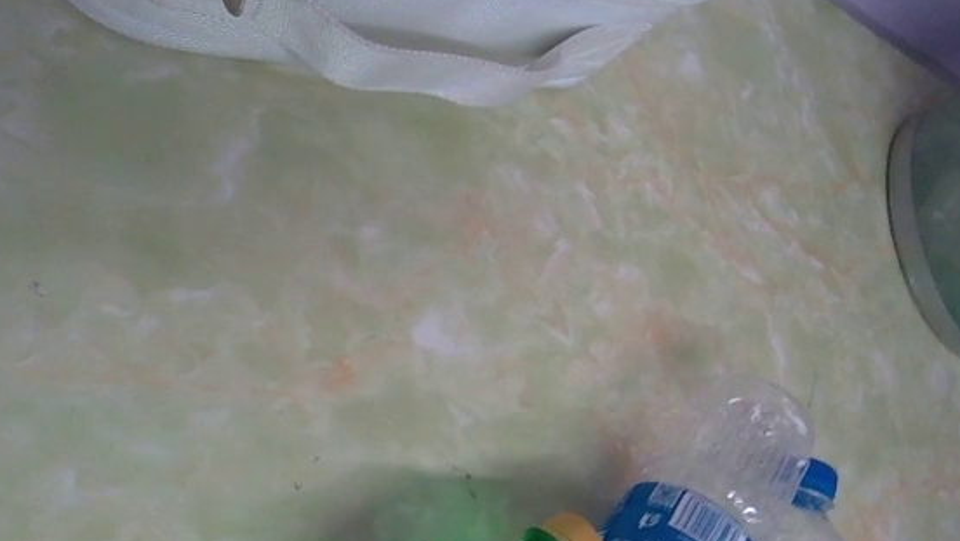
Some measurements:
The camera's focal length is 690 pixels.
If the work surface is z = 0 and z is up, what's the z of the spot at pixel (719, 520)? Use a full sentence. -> Relative to the work surface, the height of the spot at pixel (719, 520) is 61 mm.
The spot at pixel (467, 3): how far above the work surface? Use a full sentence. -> The spot at pixel (467, 3) is 62 mm above the work surface.
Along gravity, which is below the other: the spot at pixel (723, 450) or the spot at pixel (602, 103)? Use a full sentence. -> Of the spot at pixel (723, 450) and the spot at pixel (602, 103), the spot at pixel (602, 103) is lower.
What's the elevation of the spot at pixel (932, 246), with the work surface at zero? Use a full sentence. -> The spot at pixel (932, 246) is 25 mm above the work surface.
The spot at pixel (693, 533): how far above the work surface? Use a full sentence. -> Relative to the work surface, the height of the spot at pixel (693, 533) is 58 mm.
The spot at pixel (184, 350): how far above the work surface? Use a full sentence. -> The spot at pixel (184, 350) is 0 mm above the work surface.
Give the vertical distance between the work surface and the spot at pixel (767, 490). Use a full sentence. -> Measured up from the work surface, the spot at pixel (767, 490) is at 61 mm.
